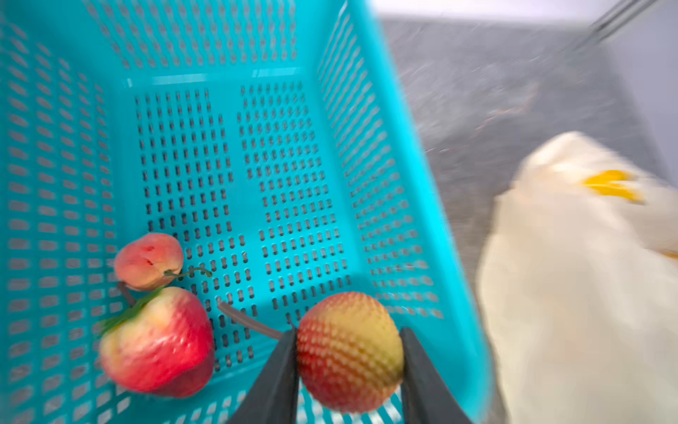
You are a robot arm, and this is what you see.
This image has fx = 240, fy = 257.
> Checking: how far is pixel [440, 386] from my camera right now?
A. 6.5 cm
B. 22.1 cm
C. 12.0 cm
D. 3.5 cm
A
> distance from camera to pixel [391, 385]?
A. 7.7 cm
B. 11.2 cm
A
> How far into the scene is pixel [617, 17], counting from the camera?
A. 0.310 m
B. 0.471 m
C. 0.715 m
B
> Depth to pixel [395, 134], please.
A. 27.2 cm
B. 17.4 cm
B
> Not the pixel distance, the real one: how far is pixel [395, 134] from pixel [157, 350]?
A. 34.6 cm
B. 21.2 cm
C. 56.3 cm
B
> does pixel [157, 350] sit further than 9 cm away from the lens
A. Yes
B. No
A
